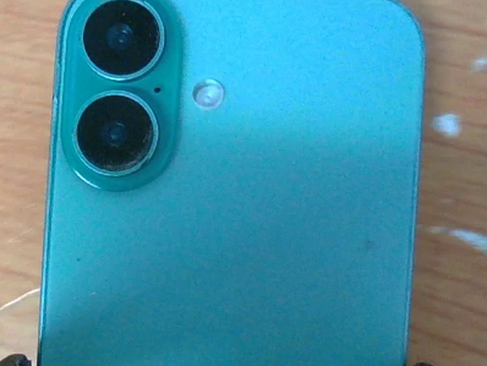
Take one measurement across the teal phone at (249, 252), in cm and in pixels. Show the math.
Real span ~ 6.7 cm
Opposite edges: (46, 241), (411, 262)
Span in pixels = sqrt((411 - 46)**2 + (262 - 241)**2) = 366 px
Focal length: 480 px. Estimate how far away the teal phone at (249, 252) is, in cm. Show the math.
Depth = focal length * real span / span in pixels = 480 * 6.7 / 366 = 8.8 cm
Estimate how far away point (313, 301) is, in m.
0.09
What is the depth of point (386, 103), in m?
0.09
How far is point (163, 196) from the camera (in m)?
0.09
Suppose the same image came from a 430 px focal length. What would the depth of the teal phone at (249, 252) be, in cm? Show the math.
Depth = focal length * real span / span in pixels = 430 * 6.7 / 366 = 7.9 cm
